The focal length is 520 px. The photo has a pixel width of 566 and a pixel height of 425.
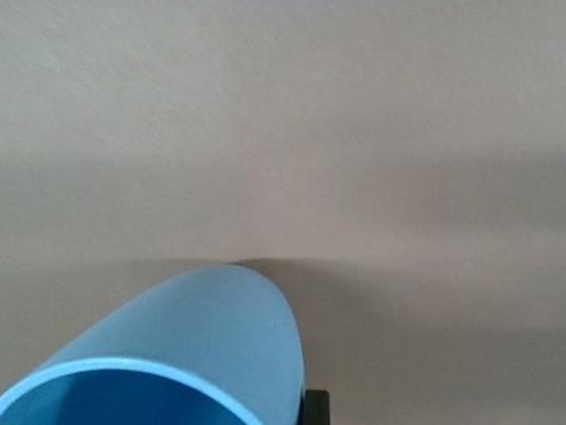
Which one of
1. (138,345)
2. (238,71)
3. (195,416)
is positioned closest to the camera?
(138,345)

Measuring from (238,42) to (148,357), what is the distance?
0.456ft

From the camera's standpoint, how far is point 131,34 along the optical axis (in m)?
0.216

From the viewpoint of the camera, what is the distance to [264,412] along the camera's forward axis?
11.6 centimetres

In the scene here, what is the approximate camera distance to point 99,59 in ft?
0.725

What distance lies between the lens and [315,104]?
20.9 centimetres

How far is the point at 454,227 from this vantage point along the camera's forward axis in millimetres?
209

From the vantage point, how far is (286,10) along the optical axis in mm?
204

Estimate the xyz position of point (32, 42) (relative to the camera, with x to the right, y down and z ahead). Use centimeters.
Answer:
(-10.1, -6.9, 22.4)

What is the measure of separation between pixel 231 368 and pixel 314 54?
13.3 centimetres

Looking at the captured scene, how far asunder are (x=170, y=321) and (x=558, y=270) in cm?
16.1

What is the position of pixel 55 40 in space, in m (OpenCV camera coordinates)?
(-0.092, -0.069, 0.222)

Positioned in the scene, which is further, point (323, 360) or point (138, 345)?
point (323, 360)

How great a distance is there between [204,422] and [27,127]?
14.5cm

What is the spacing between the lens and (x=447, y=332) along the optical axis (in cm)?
21.8

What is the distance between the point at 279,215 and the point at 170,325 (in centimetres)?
9.8

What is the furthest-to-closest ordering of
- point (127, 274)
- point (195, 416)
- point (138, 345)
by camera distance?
1. point (127, 274)
2. point (195, 416)
3. point (138, 345)

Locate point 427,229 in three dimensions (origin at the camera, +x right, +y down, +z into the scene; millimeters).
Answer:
(60, 7, 211)

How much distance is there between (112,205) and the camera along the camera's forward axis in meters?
0.232

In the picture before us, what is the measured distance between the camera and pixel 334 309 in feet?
0.736

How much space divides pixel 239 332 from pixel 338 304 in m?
0.092

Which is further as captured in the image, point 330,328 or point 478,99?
point 330,328

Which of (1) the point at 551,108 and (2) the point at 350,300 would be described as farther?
(2) the point at 350,300
